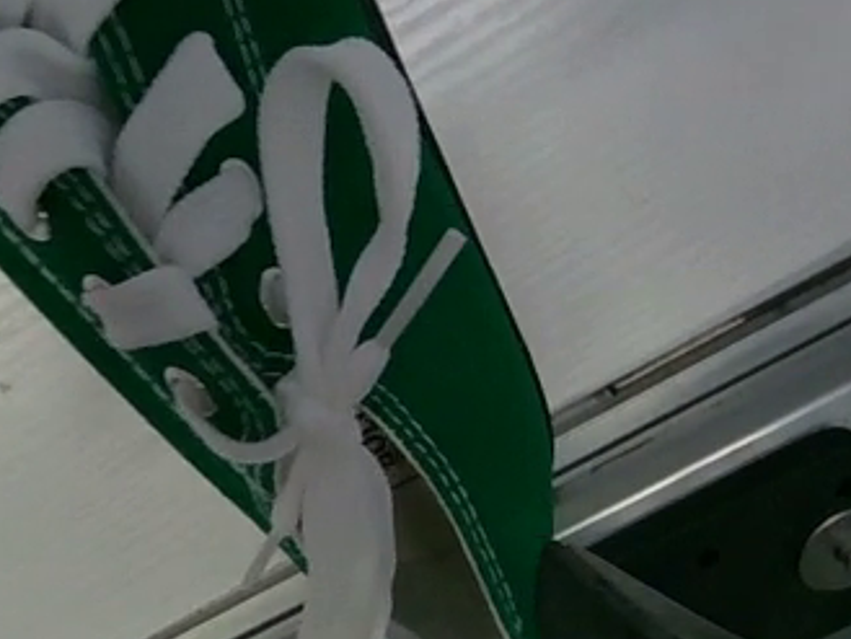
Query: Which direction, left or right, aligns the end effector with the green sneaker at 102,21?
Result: left
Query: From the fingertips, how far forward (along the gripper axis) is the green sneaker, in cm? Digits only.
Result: 4.9
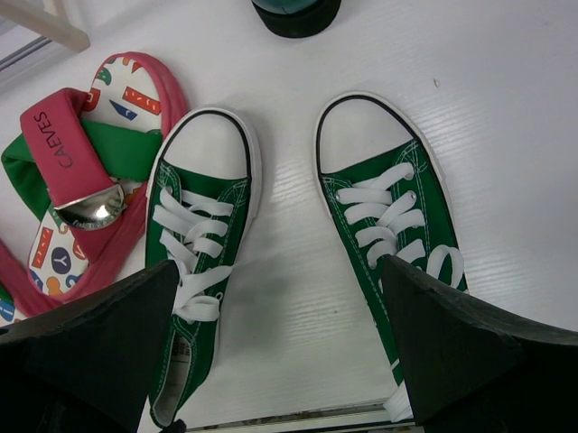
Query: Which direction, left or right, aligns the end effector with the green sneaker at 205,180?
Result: left
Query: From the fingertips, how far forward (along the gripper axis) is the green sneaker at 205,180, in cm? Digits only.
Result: 12.2
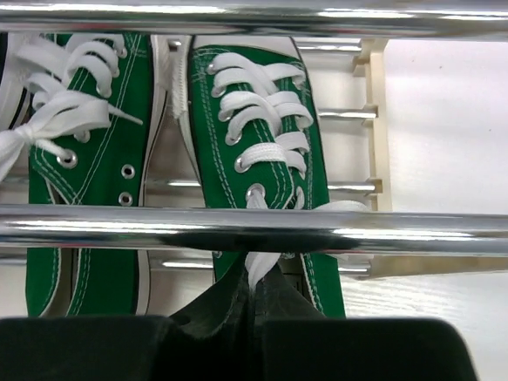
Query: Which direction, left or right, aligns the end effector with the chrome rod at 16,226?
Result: left
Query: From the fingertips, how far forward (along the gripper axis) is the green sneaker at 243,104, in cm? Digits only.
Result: 5.5
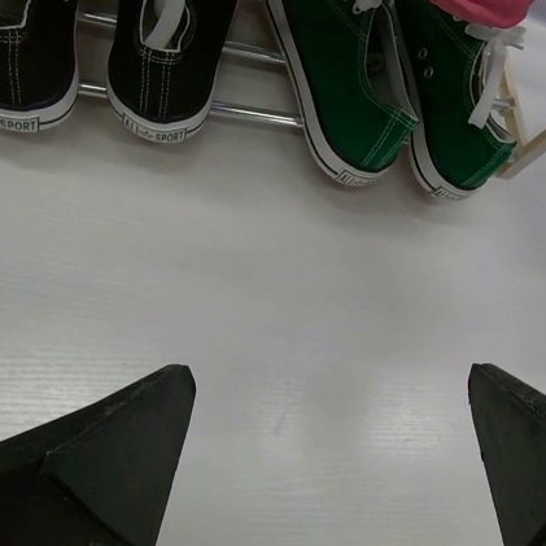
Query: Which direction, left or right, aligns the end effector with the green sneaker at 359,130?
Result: right
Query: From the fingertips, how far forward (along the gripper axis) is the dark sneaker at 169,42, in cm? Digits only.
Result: 22.2
